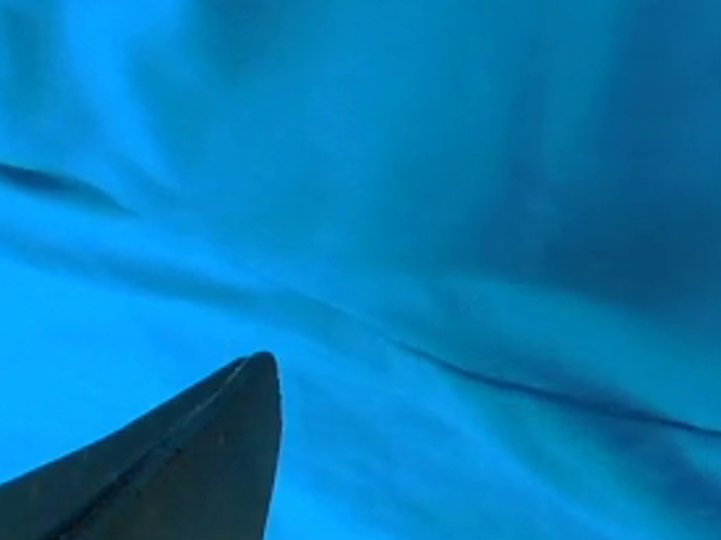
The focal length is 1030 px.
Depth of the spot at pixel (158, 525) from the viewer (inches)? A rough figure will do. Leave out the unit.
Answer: 4
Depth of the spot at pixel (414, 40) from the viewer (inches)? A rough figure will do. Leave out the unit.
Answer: 6
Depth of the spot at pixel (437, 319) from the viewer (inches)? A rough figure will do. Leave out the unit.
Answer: 7
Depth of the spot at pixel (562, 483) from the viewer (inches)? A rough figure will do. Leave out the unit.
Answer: 7
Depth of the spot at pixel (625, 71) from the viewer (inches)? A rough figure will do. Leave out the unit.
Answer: 5
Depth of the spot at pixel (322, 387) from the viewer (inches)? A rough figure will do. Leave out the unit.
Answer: 8
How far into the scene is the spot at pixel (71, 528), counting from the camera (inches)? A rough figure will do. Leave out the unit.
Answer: 4
